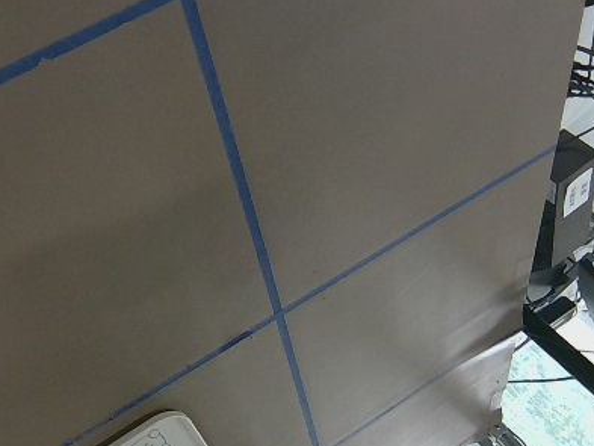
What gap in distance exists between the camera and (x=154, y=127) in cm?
51.7

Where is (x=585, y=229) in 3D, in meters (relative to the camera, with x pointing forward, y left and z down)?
(1.179, -0.474, 0.011)

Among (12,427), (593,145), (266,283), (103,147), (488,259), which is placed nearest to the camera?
(103,147)

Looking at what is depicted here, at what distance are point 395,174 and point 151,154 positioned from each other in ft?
0.92

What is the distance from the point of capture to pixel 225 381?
2.561 feet

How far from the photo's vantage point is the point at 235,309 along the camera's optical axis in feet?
2.32

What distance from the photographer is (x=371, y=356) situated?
0.94m

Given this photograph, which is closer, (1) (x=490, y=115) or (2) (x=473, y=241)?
(1) (x=490, y=115)

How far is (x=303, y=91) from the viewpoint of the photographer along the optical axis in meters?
0.58

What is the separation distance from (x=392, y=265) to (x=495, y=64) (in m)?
0.25

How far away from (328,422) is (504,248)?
34.6 centimetres

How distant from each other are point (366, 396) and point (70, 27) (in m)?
0.73

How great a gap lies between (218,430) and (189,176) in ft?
1.31

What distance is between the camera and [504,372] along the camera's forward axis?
4.197 ft

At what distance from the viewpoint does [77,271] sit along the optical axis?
0.56 meters

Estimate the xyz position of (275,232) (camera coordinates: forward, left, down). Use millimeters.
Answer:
(669, 20, 9)

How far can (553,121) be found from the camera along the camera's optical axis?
32.61 inches

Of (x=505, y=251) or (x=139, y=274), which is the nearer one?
(x=139, y=274)

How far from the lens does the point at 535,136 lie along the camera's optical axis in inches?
32.53

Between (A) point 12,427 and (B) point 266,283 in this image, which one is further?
(B) point 266,283

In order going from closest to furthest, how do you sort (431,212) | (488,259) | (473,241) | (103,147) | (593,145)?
1. (103,147)
2. (431,212)
3. (473,241)
4. (488,259)
5. (593,145)

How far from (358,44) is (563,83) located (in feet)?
1.03

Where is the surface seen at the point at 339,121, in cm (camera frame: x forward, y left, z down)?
(62.5, -3.7, -8.9)
